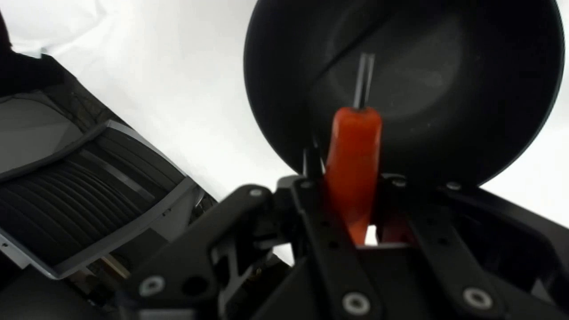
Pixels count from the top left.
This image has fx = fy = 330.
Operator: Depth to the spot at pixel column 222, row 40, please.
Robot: 324mm.
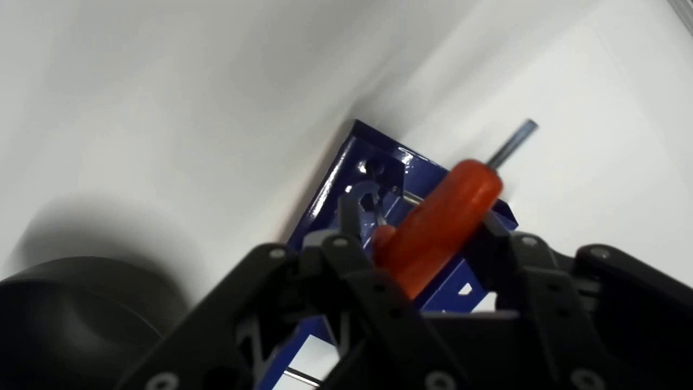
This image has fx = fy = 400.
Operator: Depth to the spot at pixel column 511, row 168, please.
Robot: 287mm.
